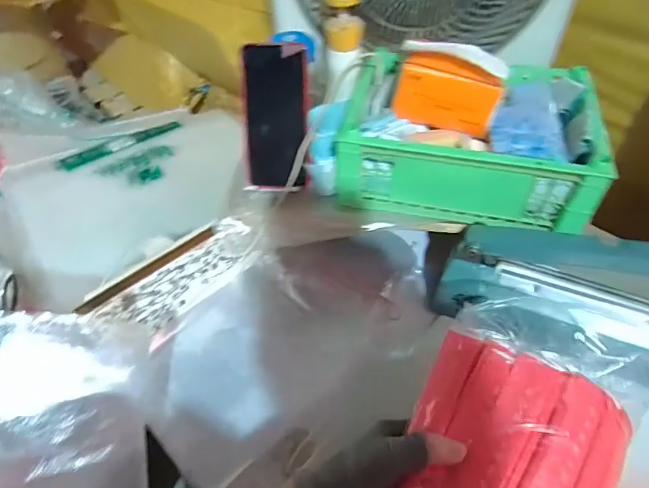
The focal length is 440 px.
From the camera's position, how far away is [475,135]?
53.2 centimetres

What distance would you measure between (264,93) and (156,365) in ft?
1.10

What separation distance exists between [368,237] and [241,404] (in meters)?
0.28

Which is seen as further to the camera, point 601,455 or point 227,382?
point 227,382

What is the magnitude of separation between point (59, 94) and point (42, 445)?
1.39 metres

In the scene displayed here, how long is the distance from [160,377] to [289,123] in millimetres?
326

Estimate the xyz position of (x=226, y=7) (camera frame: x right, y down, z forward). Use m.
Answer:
(-0.257, -0.620, 1.161)

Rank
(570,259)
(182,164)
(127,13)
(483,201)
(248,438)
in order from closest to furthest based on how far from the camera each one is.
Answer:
(248,438)
(483,201)
(570,259)
(182,164)
(127,13)

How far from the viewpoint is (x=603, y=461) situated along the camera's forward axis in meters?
0.32

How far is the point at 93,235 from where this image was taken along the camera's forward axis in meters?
0.81

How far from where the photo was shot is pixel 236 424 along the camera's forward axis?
0.48 metres

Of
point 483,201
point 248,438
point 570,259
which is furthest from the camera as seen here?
point 570,259

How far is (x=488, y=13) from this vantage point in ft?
1.84

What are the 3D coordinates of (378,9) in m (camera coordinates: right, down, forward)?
(0.071, -0.308, 0.580)

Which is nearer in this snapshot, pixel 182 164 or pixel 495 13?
pixel 495 13

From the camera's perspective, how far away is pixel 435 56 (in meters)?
0.50

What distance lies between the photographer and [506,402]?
329 millimetres

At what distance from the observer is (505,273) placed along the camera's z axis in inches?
19.98

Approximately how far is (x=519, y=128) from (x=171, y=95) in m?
1.23

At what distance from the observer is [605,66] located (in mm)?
815

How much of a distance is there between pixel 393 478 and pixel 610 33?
2.815 feet

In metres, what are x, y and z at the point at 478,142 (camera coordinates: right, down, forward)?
(0.187, -0.123, 0.536)

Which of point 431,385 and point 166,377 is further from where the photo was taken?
point 166,377
